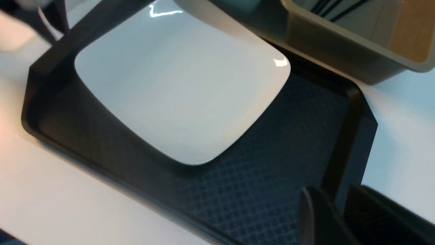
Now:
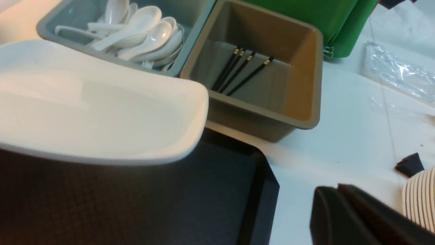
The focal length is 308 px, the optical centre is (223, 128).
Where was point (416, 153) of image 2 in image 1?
out of view
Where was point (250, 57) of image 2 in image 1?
out of view
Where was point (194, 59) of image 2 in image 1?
out of view
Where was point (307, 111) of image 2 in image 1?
[422, 52]
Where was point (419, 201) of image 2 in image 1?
out of view
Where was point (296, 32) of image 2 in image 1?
out of view
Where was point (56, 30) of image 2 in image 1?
out of view
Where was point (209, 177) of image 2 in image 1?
[294, 108]
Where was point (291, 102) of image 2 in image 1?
[400, 41]
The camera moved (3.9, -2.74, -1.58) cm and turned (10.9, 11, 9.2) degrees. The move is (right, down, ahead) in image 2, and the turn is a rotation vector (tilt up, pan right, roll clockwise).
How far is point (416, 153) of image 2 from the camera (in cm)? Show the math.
Match in image 1: out of view, so can't triangulate
Estimated depth ≈ 59.9 cm
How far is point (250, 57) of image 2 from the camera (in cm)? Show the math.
Match in image 1: out of view, so can't triangulate
Estimated depth ≈ 69.0 cm
